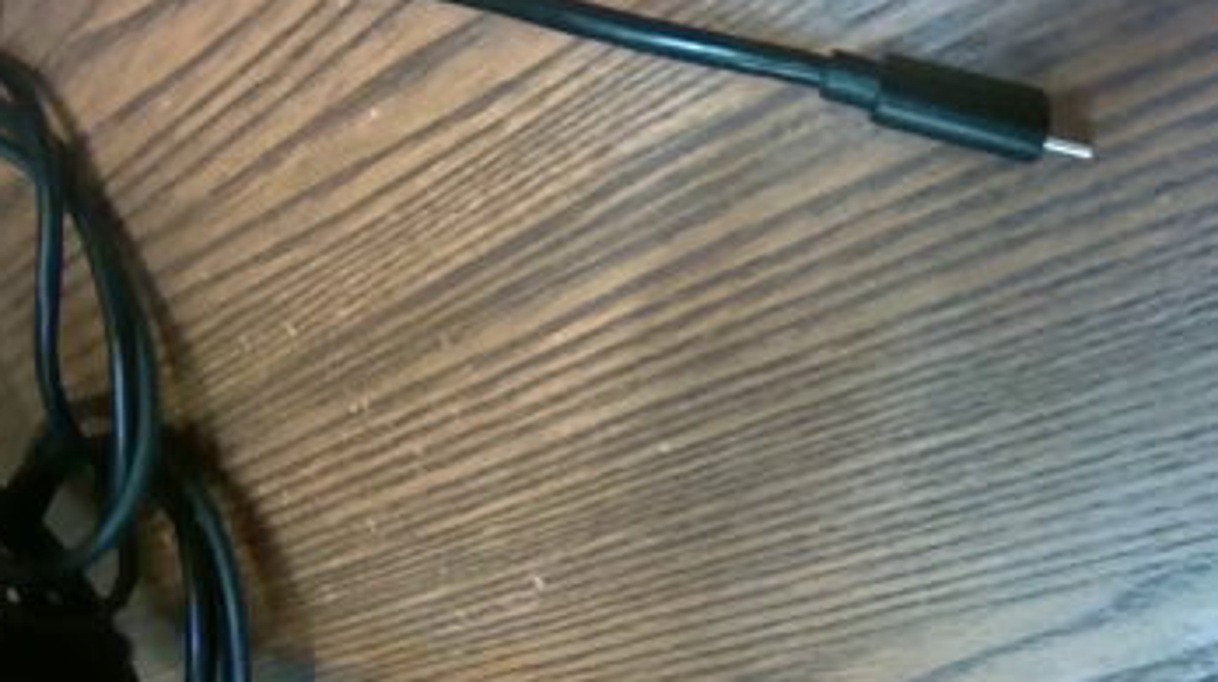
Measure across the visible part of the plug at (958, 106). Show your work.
Physical size ≈ 3.1 cm
Opposite edges: (827, 73), (1051, 130)
Size in the image = √((1051 − 827)² + (130 − 73)²) = 231 px
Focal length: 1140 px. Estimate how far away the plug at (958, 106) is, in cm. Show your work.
Distance = focal length × physical size ÷ size in the image = 1140 × 3.1 ÷ 231 = 15.3 cm
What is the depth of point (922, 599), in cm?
19.2
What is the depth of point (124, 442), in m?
0.238
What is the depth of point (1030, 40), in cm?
15.0
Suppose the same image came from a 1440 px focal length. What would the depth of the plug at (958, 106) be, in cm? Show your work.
Distance = focal length × physical size ÷ size in the image = 1440 × 3.1 ÷ 231 = 19.3 cm
